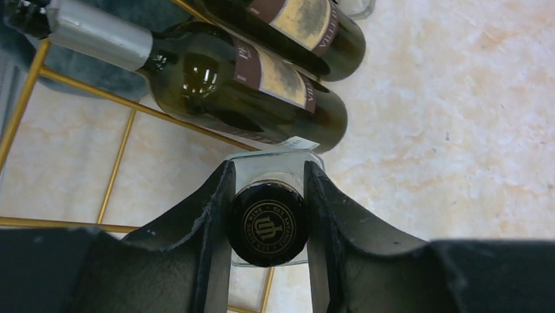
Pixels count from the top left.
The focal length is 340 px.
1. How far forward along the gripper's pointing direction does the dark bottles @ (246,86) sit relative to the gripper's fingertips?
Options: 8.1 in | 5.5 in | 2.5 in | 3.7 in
3.7 in
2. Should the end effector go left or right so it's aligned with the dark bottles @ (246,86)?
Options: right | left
left
